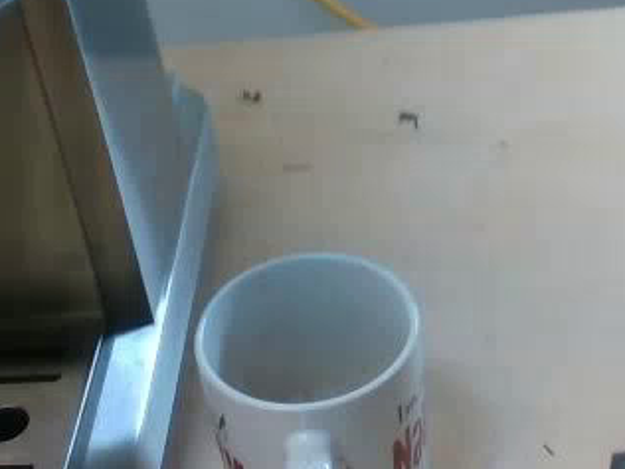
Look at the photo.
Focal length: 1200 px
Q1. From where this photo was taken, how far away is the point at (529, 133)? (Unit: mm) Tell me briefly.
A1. From the viewpoint of this photo, the point at (529, 133) is 677 millimetres away.

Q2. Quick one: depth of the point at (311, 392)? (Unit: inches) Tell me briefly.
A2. From where the picture was taken, the point at (311, 392) is about 19.1 inches away.

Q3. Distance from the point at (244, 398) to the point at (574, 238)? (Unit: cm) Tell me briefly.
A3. The distance of the point at (574, 238) from the point at (244, 398) is about 25.1 centimetres.

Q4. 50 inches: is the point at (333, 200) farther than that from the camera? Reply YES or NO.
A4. NO.

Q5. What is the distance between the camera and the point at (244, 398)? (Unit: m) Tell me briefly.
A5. Relative to the camera, the point at (244, 398) sits at a depth of 0.410 metres.

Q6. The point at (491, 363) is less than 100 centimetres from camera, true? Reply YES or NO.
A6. YES.

